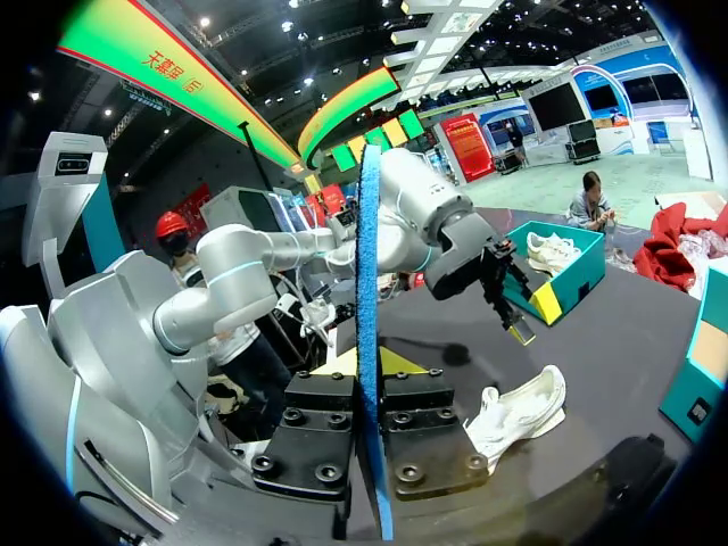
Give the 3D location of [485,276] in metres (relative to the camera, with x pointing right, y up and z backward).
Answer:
(0.150, -0.018, -0.279)

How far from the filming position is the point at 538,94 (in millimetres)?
4656

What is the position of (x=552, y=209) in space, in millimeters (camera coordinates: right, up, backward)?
(2821, 801, -2810)

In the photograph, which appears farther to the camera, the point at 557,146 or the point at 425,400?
the point at 557,146

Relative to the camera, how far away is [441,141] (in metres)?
7.26

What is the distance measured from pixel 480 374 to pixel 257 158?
26.189 feet

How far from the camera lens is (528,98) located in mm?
5154

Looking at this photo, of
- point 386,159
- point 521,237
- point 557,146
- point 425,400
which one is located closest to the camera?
point 425,400

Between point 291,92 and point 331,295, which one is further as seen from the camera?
point 291,92

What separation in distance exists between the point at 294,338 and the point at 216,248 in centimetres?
197.1

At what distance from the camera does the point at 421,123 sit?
7419 millimetres

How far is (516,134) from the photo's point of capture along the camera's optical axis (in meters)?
6.39

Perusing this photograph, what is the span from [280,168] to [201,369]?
8459 mm

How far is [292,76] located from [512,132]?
737.6 centimetres

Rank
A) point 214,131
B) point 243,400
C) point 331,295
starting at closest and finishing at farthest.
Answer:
point 243,400 → point 331,295 → point 214,131

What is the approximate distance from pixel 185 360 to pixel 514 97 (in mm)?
10387

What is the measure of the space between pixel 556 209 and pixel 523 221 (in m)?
2.56

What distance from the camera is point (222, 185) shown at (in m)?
6.37

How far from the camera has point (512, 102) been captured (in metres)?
6.01

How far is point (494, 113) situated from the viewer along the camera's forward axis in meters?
6.59

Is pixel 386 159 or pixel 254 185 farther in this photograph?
pixel 254 185

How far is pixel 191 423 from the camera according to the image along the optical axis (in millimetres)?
341

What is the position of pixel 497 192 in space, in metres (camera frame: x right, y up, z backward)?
(3.160, 1.684, -5.043)
